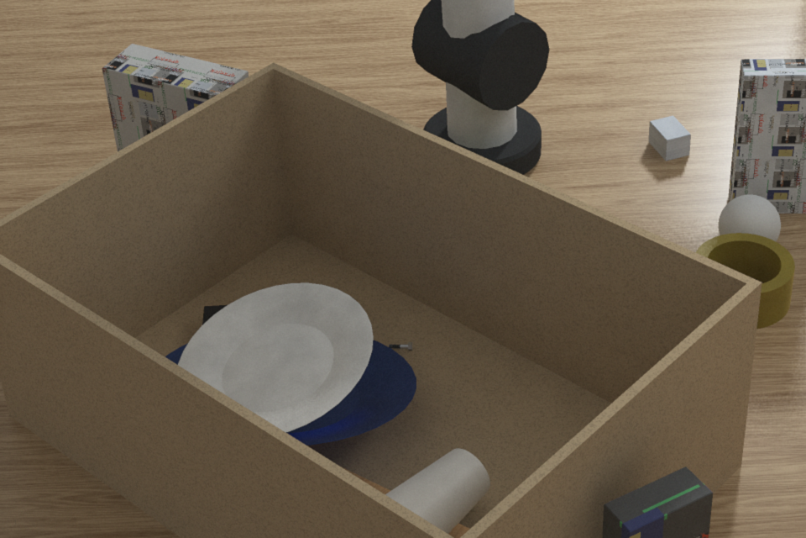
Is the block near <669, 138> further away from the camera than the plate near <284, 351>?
yes
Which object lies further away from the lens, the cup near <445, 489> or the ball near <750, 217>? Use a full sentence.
Checking the cup near <445, 489> against the ball near <750, 217>, the farther from the camera turns out to be the ball.
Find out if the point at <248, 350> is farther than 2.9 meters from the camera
no
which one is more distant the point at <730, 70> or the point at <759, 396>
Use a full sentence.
When the point at <730, 70> and the point at <759, 396> are compared by camera distance, the farther is the point at <730, 70>.
